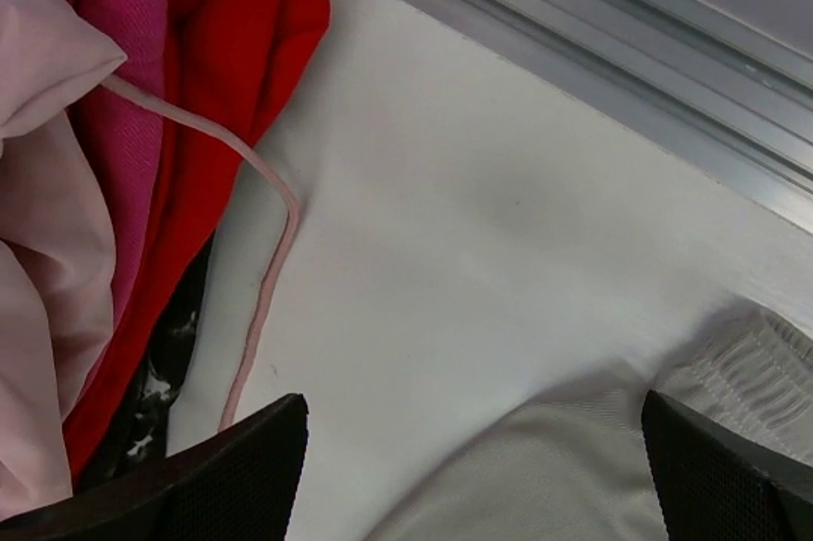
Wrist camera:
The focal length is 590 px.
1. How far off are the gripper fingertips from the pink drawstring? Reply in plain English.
Around 5.8in to the pink drawstring.
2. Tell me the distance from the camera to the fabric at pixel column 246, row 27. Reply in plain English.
Roughly 8.5in.
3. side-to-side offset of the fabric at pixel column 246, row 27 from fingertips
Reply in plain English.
It's 3.3in to the left.
